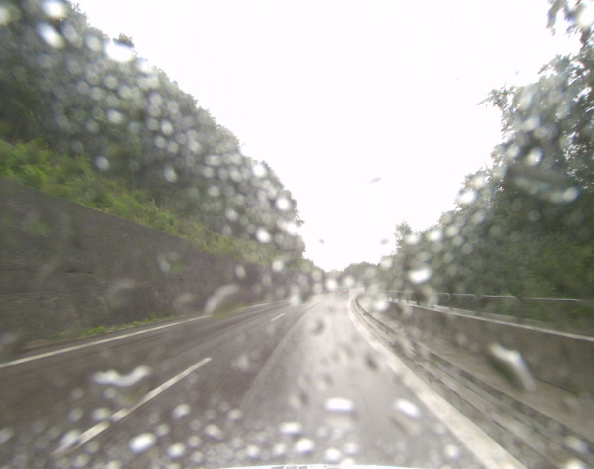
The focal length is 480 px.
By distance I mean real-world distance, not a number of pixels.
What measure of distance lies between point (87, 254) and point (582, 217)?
35.3 meters

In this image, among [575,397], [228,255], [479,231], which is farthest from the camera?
[228,255]

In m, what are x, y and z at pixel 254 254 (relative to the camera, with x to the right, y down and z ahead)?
(-6.47, 3.35, 72.15)

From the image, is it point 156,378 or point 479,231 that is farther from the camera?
point 479,231

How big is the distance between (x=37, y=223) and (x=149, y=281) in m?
8.10

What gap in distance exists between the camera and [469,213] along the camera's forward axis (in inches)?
982

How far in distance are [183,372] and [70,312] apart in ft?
28.8

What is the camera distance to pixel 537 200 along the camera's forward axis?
34125mm

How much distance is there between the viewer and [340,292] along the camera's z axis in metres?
64.8

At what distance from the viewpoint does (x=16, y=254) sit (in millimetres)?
14094

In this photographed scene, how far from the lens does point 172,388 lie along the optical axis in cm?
716

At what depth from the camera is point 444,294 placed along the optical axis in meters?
28.8

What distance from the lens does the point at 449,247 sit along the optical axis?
24905 millimetres

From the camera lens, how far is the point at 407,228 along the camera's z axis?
53.4m

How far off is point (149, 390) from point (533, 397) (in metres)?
5.24

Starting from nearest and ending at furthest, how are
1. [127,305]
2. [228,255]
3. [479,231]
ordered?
1. [127,305]
2. [479,231]
3. [228,255]

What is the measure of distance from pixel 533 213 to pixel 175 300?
2608 cm

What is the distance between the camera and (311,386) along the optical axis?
7.16 meters

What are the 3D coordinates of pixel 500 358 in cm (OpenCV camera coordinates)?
(343, 209, 782)

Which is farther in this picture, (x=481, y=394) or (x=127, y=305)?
(x=127, y=305)

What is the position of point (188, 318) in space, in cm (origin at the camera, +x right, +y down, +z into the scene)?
(-553, 433, 2410)

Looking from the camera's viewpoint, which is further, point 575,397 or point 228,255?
point 228,255

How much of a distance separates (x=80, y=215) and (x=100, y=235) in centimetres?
140
